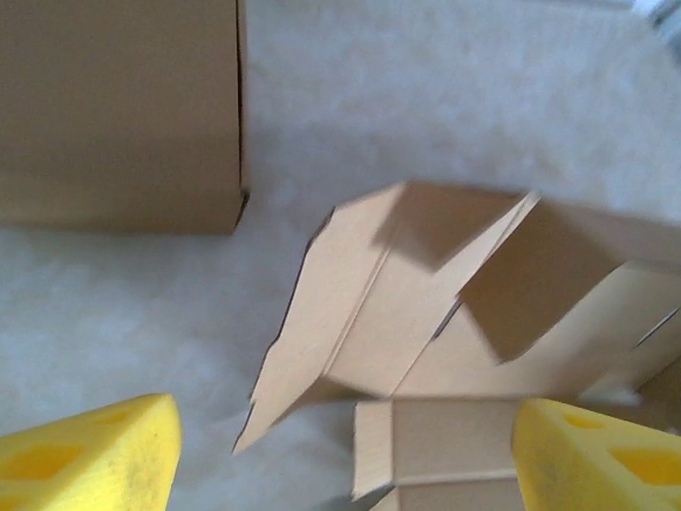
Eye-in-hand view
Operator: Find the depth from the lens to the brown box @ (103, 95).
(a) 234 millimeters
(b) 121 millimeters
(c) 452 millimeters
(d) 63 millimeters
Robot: a
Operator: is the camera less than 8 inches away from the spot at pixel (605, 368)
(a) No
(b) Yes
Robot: a
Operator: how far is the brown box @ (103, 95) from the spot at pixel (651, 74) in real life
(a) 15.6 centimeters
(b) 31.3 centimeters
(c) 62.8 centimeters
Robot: c
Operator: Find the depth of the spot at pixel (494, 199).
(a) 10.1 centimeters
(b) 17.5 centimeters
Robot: b
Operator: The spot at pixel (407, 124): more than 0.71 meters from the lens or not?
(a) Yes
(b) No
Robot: b
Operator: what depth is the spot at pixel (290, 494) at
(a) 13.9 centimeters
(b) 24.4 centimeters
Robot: b
